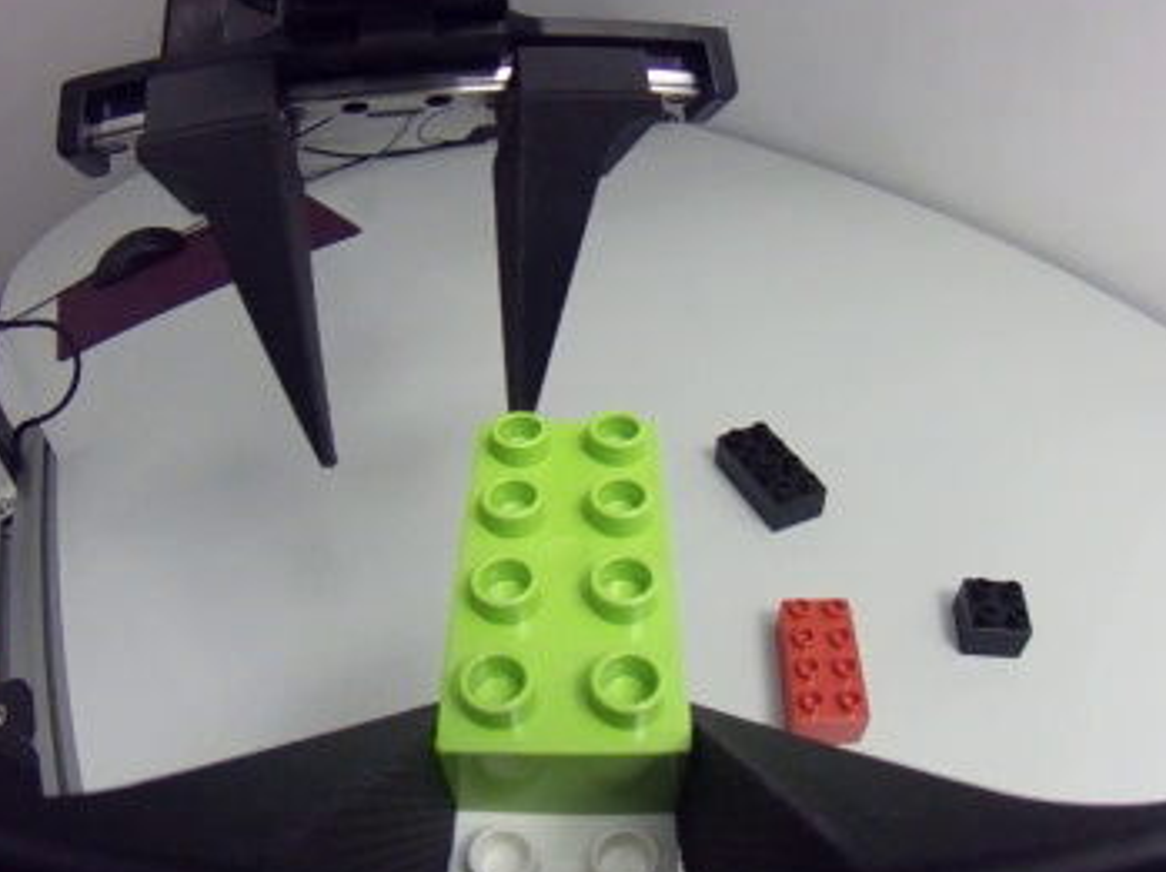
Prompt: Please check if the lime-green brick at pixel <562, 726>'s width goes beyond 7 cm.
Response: No.

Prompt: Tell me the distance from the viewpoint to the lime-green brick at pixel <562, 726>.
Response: 0.094 m.

